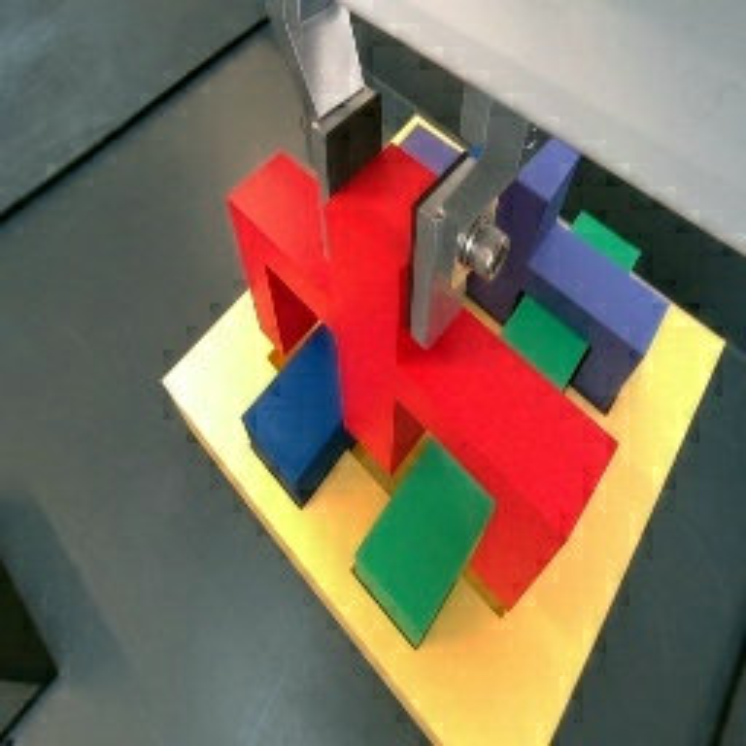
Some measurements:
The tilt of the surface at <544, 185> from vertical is 87 deg.
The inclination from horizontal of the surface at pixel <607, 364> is 90 deg.
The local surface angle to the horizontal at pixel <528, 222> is 89 deg.
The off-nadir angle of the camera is 30 deg.
